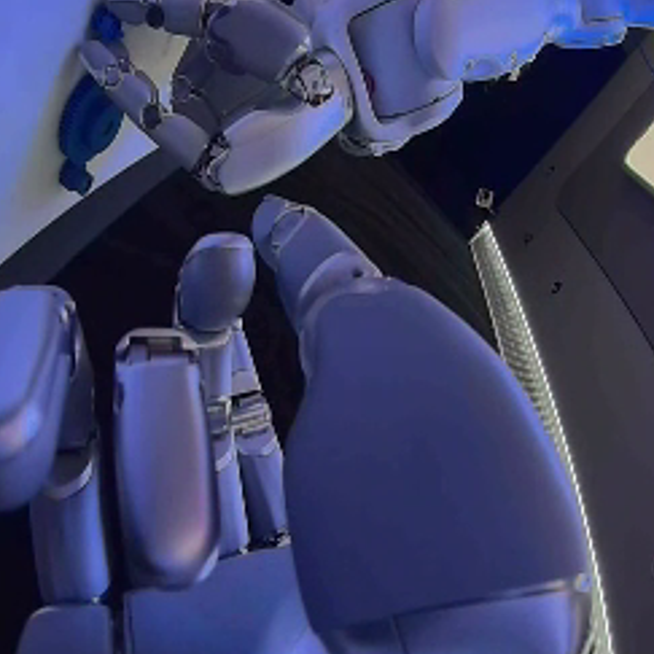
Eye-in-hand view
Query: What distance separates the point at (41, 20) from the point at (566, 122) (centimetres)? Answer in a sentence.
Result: The Euclidean distance from the point at (41, 20) to the point at (566, 122) measures 352.0 cm.
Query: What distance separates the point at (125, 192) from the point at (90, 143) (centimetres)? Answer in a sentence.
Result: The Euclidean distance from the point at (125, 192) to the point at (90, 143) measures 18.4 cm.
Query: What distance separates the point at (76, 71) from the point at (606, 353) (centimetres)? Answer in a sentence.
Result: The Euclidean distance from the point at (76, 71) to the point at (606, 353) measures 225.2 cm.
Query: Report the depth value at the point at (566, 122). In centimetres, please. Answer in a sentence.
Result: Looking through the camera, the point at (566, 122) is about 255.0 cm away.
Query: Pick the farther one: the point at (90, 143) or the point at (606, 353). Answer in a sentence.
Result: Of the point at (90, 143) and the point at (606, 353), the more distant from the viewpoint is the point at (606, 353).
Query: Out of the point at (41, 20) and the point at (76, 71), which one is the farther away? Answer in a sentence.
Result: Ranking the point at (41, 20) and the point at (76, 71) by depth, the farther comes out as the point at (76, 71).
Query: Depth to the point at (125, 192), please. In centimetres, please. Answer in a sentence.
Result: In this image, the depth of the point at (125, 192) is roughly 37.9 cm.
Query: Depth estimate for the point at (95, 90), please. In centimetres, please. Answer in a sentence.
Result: The camera sees the point at (95, 90) at a depth of 19.3 cm.
